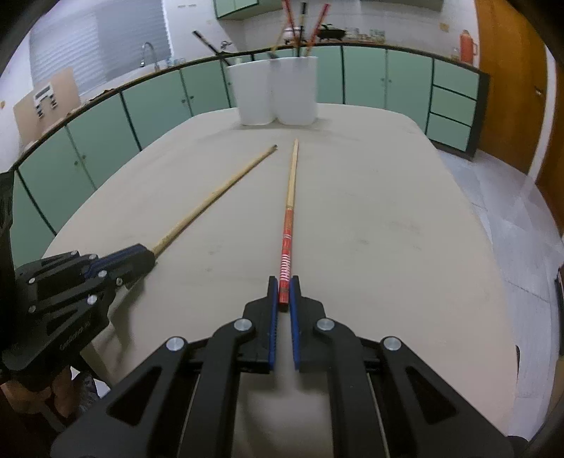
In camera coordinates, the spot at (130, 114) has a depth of 40.3 inches.
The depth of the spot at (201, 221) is 7.3 inches.
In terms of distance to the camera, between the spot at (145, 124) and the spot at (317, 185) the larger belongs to the spot at (145, 124).
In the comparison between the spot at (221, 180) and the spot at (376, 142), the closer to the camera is the spot at (221, 180).
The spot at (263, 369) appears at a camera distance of 2.5 inches.
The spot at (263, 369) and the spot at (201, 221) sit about 5.9 inches from each other.
